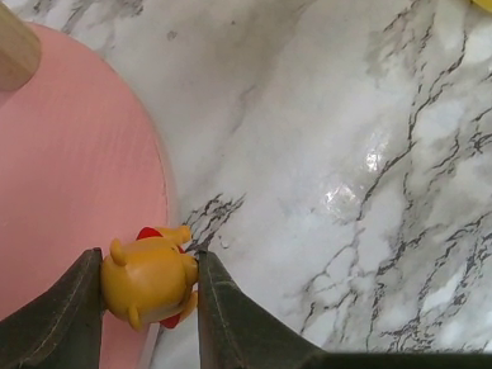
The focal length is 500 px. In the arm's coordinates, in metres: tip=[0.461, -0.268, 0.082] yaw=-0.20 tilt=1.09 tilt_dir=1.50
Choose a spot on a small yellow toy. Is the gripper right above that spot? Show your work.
Small yellow toy: at (148, 274)
Spot straight below the gripper: (152, 263)
Offset right in the image: about 0.004 m
Offset up in the image: about -0.004 m
Image right, in the arm's axes = (cos(yaw), sin(yaw)) = (cos(-0.20), sin(-0.20)) = (0.980, -0.199)
Image up, in the arm's axes = (-sin(yaw), cos(yaw)) = (0.199, 0.980)
Move = offset right * image right + offset up * image up = 0.004 * (0.980, -0.199) + (-0.004) * (0.199, 0.980) = (0.003, -0.005) m
New position = tip + move = (0.461, -0.268) + (0.003, -0.005) = (0.464, -0.273) m
Length of the move = sqrt(0.003^2 + (-0.005)^2) = 0.006 m
Lined up (within 0.02 m)? 0.006 < 0.02, so yes
